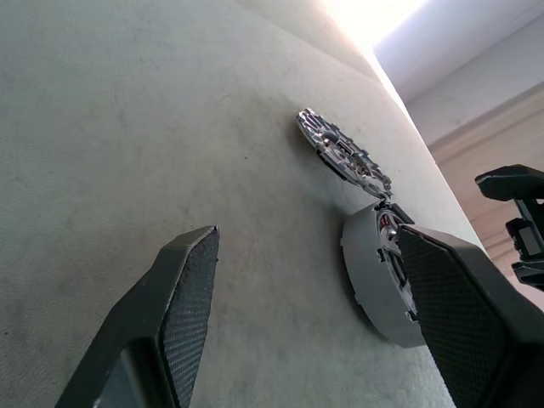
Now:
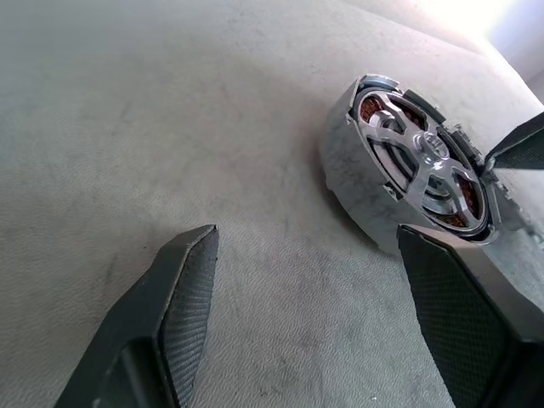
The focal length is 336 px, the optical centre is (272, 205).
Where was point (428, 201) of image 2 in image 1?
moved
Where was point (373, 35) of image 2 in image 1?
[285, 55]
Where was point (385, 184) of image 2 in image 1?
moved
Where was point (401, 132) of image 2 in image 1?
moved
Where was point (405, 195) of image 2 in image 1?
moved
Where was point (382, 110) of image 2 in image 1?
moved
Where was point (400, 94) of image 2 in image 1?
moved
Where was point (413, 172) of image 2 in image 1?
moved
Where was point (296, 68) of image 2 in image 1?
[207, 91]
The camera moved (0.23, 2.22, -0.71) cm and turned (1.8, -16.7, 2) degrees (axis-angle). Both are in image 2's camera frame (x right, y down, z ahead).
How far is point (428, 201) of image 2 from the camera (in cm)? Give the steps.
In image 1: it moved, so can't triangulate
Estimated depth: about 12.7 cm
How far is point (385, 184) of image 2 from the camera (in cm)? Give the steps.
In image 1: it moved, so can't triangulate
Estimated depth: about 11.3 cm
